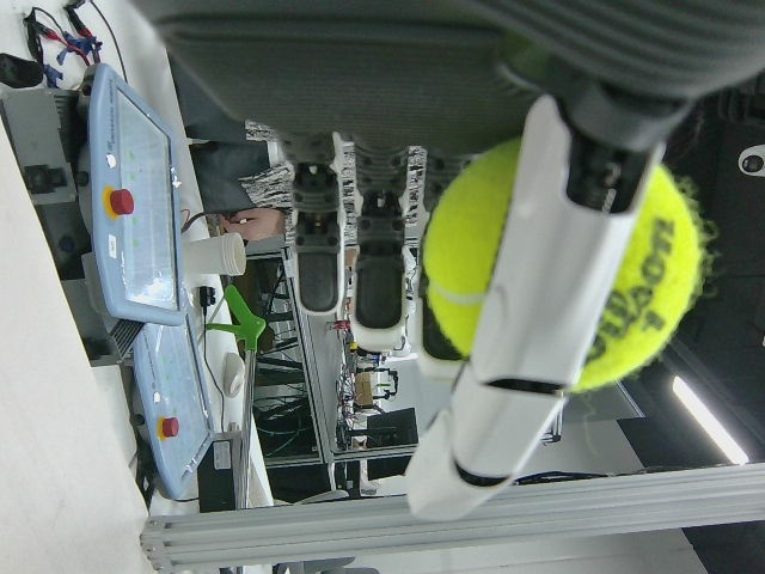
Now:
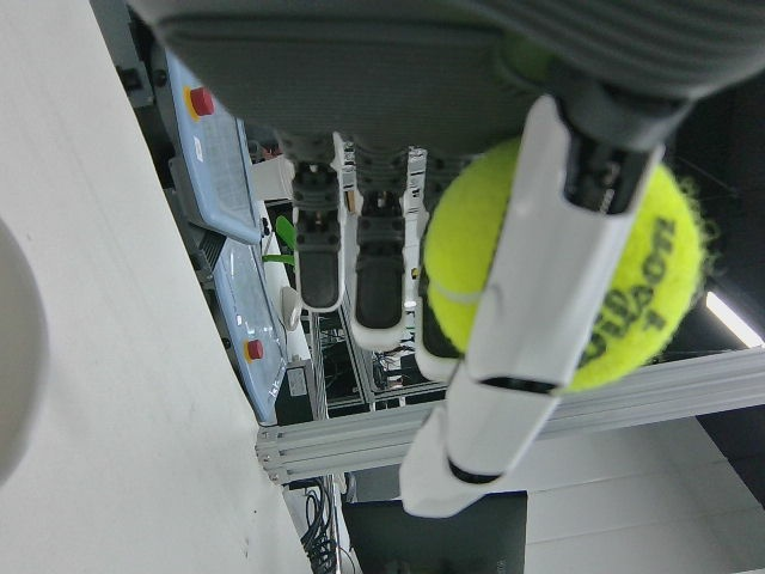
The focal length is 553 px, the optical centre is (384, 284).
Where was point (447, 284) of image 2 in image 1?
moved
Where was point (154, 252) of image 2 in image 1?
[40, 353]
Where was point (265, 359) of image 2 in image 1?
[185, 435]
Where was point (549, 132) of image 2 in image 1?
on the gripper
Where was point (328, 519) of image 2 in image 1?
out of view
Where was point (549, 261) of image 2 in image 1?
moved
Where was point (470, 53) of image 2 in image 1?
on the gripper
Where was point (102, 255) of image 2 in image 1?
out of view
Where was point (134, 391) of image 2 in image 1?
out of view
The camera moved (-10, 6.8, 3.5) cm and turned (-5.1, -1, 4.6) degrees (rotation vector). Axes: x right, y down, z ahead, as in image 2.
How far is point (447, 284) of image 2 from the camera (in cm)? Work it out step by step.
In image 1: it moved, so can't triangulate
Estimated depth ≈ 10.5 cm
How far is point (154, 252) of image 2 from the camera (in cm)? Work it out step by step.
In image 1: (40, 353)
Lens distortion: small
With the camera's turn undone = (40, 353) rotated by (5.1, 1, -4.6) degrees = (61, 329)
Shift in x = 61 − 154 = -93 px
Pixels from centre = 61 − 384 = -323 px
Depth = (focal length × move right − pixels from centre × move ahead) / shift = (553 × (-10) − (-323) × 3.5) / (-93) = (-5530 − (-1130.5)) / (-93) = -4399.5 / (-93) = 47.3 cm
